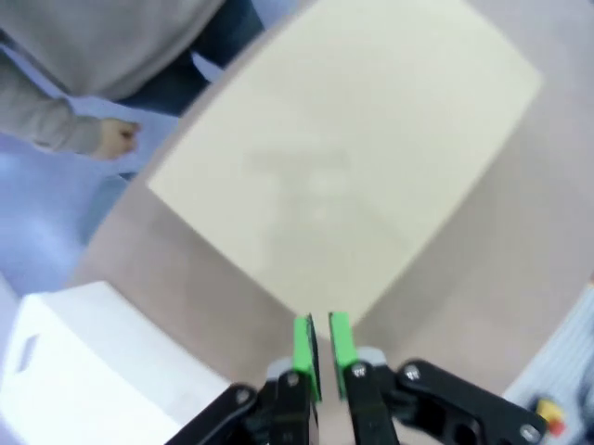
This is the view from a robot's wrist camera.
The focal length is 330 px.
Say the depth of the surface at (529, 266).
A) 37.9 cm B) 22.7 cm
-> A
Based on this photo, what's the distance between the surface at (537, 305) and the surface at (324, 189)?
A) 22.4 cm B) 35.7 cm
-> B
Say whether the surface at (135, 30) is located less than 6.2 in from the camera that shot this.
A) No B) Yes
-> A
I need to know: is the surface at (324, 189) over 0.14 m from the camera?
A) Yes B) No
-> A
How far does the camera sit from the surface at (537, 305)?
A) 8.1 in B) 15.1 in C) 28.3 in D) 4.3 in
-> B
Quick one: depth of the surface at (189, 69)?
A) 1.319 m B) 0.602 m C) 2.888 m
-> B
